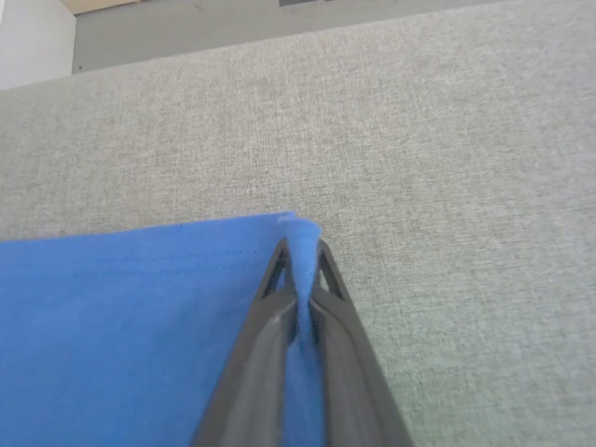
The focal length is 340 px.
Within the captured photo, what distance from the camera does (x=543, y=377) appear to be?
11.3 cm

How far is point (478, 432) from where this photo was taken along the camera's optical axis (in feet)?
0.360

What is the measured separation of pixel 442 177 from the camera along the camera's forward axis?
0.447ft

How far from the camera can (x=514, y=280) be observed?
12.2 cm

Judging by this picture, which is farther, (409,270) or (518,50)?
(518,50)

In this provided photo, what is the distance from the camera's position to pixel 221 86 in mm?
162

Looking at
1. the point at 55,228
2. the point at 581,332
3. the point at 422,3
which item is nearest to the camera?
the point at 581,332

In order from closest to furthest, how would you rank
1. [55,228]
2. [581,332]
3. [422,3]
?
[581,332] → [55,228] → [422,3]

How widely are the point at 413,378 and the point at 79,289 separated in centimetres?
12.5

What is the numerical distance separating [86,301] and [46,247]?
3.4 cm

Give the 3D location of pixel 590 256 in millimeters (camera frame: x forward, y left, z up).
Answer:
(123, -107, -12)

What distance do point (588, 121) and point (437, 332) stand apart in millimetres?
111

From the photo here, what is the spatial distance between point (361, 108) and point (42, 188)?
152 mm

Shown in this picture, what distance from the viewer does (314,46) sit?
165 mm

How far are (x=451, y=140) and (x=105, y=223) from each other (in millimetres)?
151

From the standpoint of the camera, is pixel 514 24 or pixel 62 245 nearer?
pixel 62 245

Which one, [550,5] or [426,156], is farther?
[550,5]

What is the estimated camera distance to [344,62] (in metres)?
0.160

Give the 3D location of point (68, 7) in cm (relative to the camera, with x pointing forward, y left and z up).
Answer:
(59.8, 43.2, 40.7)

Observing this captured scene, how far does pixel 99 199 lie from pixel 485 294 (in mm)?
161

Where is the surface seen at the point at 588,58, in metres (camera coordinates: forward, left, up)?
(0.150, -0.133, 0.075)

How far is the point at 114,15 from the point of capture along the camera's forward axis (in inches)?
25.37

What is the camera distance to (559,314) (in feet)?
0.387
